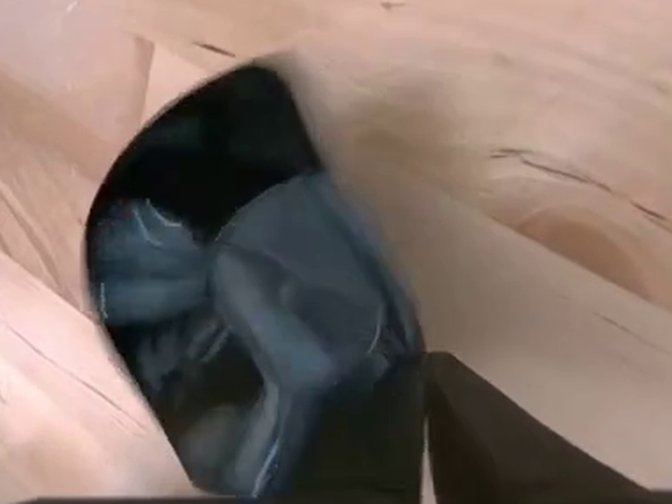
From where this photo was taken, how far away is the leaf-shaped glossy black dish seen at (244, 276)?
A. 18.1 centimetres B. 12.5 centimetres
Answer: B
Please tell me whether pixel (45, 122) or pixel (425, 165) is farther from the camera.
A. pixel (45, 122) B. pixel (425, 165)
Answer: A
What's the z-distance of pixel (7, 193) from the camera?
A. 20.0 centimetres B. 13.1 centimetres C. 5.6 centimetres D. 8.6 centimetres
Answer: A
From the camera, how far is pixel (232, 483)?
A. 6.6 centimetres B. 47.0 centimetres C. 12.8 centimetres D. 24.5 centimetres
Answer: C
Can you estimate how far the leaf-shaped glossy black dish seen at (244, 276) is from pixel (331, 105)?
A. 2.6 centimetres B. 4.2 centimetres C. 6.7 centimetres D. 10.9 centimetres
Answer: B
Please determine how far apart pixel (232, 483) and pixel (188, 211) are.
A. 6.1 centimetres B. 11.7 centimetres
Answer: A
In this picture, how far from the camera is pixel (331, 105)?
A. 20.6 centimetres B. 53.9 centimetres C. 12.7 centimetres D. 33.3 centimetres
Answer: C
